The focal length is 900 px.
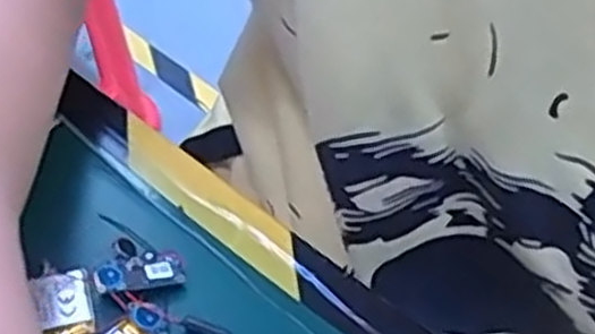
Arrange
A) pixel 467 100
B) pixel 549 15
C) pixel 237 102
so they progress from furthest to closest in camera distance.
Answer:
pixel 237 102
pixel 467 100
pixel 549 15

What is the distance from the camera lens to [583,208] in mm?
264

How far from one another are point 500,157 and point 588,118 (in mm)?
29

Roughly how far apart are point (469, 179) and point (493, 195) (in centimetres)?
1.0

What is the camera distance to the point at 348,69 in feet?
0.899

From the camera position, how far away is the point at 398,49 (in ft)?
0.871

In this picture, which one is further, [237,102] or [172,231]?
[237,102]

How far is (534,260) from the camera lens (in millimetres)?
284

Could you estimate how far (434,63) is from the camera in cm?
26.9

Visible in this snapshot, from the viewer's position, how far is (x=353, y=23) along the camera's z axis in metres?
0.267

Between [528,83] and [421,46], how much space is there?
3.1 cm

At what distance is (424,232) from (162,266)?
9.0 centimetres

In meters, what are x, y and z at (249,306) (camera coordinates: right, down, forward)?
(-0.015, 0.044, 0.281)

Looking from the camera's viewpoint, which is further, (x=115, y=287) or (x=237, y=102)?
(x=237, y=102)

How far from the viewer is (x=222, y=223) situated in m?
0.298

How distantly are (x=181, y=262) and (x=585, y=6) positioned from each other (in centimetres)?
13.8

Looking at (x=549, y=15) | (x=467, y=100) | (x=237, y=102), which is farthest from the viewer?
(x=237, y=102)

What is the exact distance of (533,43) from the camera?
0.253 meters

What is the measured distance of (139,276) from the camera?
0.278 metres

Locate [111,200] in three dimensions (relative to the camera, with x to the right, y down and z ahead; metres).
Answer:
(-0.063, 0.011, 0.301)

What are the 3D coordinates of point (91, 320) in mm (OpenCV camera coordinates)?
(-63, 47, 270)

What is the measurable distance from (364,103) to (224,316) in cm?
7.8

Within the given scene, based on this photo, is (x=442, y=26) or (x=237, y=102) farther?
(x=237, y=102)
